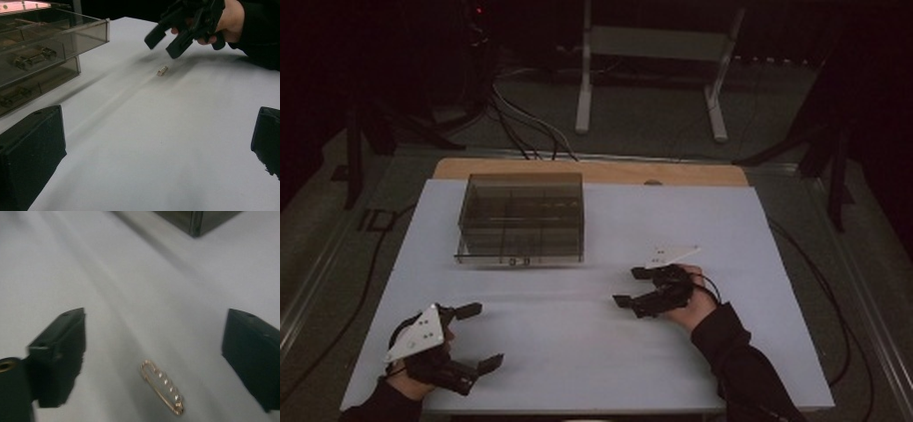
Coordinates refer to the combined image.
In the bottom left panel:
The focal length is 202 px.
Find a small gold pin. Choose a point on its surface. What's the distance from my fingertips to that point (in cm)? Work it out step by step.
Where the fingertips would meet: at (150, 321), depth ~ 11.2 cm
Small gold pin: at (161, 386), depth ~ 13.1 cm
Ahead = object depth - fingertip depth = 13.1 - 11.2 = 1.9 cm
Right of the fingertips ~ 0.9 cm
Down from the fingertips ~ 4.3 cm
Straight-line distance = sqrt(ahead**2 + right**2 + down**2) = sqrt(1.9**2 + 0.9**2 + 4.3**2) = 4.8 cm
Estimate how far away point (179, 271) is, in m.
0.181
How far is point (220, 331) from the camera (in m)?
0.146
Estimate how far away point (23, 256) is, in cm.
22.1
